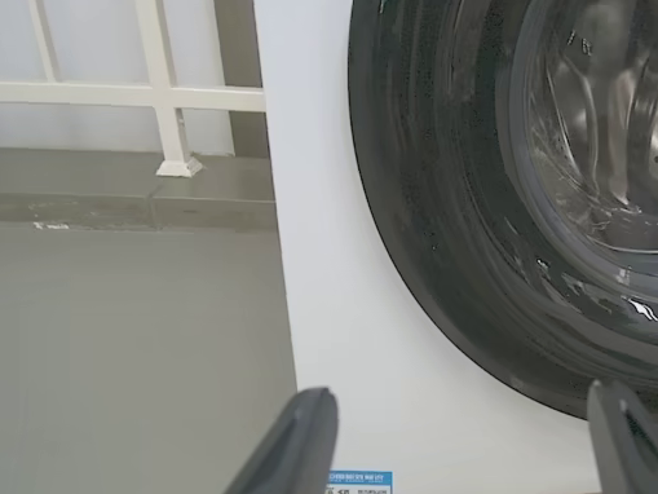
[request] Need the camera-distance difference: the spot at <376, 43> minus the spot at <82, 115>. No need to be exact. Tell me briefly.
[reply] About -35 inches.
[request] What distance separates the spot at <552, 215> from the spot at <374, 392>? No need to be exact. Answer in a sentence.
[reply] That's roughly 8 inches.
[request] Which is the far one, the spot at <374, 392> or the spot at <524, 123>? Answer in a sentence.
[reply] The farther one is the spot at <374, 392>.
